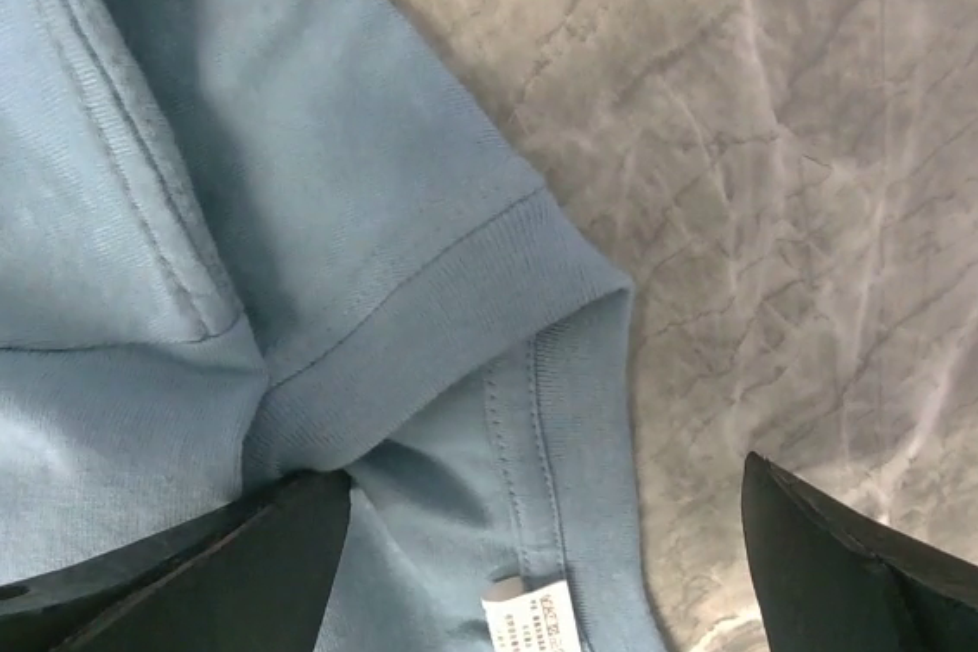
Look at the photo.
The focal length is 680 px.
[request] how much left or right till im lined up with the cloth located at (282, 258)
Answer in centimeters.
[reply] left 4.7 cm
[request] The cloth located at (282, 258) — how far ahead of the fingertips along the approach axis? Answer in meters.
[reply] about 0.016 m
